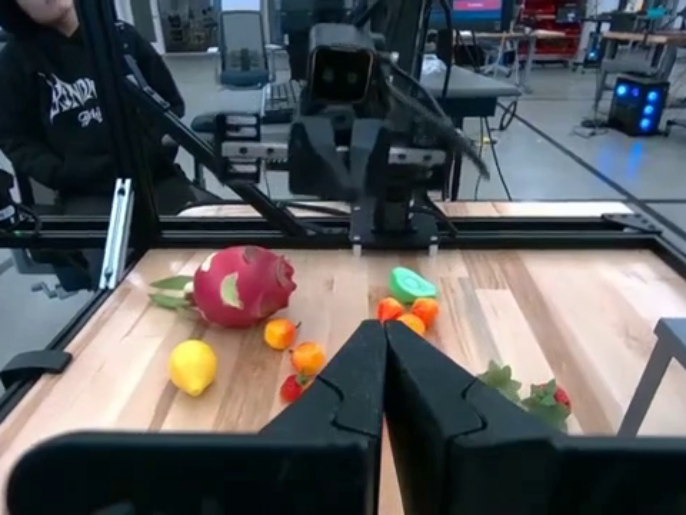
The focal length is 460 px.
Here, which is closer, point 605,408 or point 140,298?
point 605,408

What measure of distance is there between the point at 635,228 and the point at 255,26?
488.4cm

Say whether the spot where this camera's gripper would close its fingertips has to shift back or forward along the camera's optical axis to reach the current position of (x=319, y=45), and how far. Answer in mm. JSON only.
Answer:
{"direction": "forward", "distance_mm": 214}

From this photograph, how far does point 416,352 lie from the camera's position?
0.273 feet

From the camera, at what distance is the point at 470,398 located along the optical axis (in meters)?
0.067

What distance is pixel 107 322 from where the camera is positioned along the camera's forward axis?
523 mm

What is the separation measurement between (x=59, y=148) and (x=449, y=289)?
1.044m

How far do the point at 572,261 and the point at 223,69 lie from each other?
16.187 feet

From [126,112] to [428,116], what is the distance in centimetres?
41.7

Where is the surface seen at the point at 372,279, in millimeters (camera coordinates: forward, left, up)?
(600, -38, -29)

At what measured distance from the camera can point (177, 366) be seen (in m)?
0.413

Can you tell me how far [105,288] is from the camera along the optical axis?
58.7cm

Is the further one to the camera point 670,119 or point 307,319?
point 670,119

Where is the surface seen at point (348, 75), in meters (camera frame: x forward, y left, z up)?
(0.341, -0.004, 0.133)

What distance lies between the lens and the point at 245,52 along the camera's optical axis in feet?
15.939

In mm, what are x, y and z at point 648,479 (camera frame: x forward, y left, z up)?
(36, -23, -17)

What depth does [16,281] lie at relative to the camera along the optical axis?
2.274 m

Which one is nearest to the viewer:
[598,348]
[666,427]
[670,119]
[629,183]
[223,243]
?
[666,427]

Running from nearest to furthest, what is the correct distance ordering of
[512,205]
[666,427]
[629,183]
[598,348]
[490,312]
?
[666,427]
[598,348]
[490,312]
[512,205]
[629,183]

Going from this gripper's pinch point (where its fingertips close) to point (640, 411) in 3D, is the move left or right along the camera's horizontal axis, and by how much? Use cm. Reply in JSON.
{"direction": "right", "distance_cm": 19.4}

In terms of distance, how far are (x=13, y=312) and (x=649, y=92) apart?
5025 millimetres

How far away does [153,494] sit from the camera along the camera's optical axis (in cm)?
3.5

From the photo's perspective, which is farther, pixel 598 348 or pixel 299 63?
pixel 598 348

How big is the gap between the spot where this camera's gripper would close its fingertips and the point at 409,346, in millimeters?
23

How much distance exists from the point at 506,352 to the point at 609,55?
599.4 cm

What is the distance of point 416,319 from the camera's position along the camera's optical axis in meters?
0.480

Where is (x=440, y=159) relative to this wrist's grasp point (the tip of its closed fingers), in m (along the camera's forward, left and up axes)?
(0.262, -0.068, 0.097)
